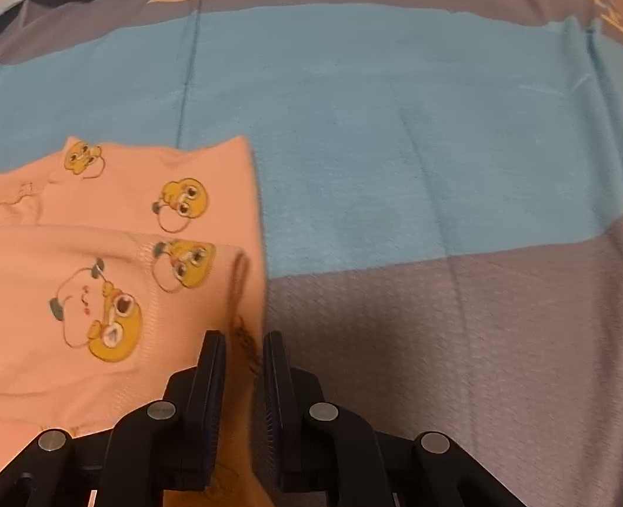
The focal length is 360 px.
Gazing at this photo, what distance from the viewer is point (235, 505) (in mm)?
102

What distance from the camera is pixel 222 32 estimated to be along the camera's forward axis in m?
0.241

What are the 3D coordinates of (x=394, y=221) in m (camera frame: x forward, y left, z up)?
(0.166, -0.039, 0.015)

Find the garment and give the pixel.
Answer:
(17, 306)

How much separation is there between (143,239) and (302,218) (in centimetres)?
7.1

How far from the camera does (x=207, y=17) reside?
25.3 centimetres

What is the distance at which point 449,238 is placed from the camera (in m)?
0.163

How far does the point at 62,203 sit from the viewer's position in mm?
159

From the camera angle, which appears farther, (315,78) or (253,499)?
(315,78)

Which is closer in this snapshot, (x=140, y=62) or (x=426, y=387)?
(x=426, y=387)

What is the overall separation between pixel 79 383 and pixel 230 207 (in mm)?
101

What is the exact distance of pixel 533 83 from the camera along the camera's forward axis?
23.0 cm

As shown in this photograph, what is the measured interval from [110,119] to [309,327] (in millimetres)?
178

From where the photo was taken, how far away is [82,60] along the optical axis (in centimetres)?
22.9

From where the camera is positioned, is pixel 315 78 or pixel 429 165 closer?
pixel 429 165

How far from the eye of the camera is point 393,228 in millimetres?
164

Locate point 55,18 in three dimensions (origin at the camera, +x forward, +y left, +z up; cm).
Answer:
(26.9, 27.6, 27.2)

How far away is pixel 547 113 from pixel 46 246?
33.2cm
